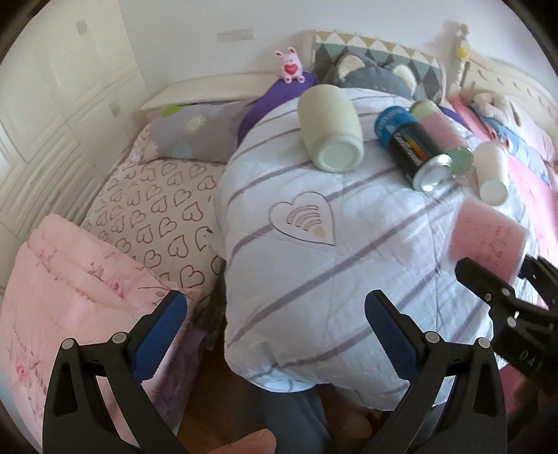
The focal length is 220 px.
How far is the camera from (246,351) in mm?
213

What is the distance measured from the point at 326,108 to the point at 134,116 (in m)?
1.885

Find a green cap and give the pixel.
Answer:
(462, 161)

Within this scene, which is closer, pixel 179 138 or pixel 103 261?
pixel 103 261

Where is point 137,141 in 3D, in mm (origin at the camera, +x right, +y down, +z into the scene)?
(-892, -569, 1113)

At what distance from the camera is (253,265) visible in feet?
0.643

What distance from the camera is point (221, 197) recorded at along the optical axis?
262 millimetres

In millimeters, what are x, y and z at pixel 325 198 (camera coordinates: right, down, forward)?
(54, -33, 222)

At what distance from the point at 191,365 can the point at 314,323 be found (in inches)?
22.34

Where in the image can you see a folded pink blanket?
[70,297]

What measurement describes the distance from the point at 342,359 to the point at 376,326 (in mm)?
78

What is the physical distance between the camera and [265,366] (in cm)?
20.6

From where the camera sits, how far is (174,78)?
4.079 feet

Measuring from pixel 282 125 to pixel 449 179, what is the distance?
0.269m

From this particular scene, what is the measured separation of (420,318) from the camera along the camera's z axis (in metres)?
0.146

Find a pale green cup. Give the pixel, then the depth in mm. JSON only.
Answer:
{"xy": [330, 129], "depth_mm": 204}

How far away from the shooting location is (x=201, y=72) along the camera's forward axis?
1181mm

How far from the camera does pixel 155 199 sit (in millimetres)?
848

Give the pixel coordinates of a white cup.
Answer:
(492, 171)

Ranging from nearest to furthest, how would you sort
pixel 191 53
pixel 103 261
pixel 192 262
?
1. pixel 103 261
2. pixel 192 262
3. pixel 191 53

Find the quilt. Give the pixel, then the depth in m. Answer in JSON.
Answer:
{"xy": [314, 279], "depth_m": 0.178}

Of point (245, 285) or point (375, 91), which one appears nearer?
point (245, 285)
